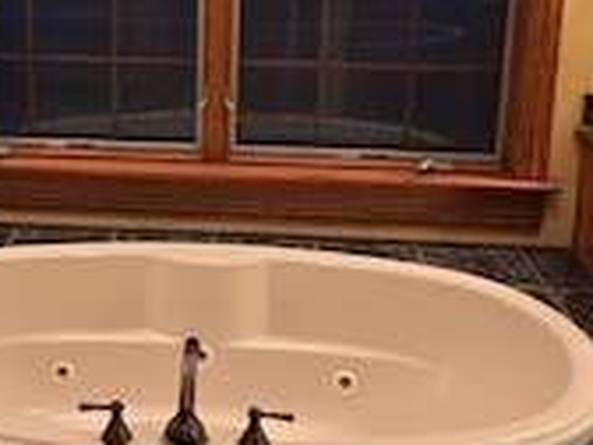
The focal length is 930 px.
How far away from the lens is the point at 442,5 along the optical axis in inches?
109

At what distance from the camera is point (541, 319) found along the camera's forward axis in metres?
2.35

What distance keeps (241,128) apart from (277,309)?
0.59m

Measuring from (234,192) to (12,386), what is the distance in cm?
84

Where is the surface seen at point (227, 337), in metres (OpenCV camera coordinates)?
(-0.20, 0.31, 2.59)

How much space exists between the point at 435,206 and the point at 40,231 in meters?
1.17

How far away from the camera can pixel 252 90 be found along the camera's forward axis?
2841 millimetres

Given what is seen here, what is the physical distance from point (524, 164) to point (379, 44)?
21.3 inches

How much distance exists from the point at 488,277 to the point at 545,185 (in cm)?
37

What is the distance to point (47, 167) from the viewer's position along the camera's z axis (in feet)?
8.86

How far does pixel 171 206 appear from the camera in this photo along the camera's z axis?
9.12ft

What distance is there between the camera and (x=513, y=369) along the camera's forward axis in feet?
7.82

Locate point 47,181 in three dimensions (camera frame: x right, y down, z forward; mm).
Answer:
(-758, -123, 2723)

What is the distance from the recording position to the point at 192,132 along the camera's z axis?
2.84 meters

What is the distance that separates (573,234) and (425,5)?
798 millimetres

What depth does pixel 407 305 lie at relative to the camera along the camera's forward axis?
8.44 ft

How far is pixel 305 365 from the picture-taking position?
260 centimetres

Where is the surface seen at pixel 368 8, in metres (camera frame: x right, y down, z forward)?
(0.20, -0.64, 2.77)
